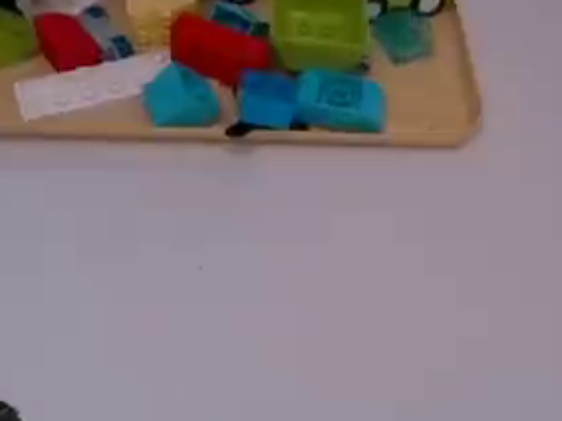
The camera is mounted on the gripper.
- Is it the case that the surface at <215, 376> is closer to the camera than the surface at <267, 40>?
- Yes.
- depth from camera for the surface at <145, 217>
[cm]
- Approx. 47.0 centimetres.
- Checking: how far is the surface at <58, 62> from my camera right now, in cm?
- Approx. 51.0 centimetres.
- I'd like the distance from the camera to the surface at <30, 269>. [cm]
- Approx. 44.7 centimetres.
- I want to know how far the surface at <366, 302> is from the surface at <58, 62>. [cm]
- Approx. 24.7 centimetres.
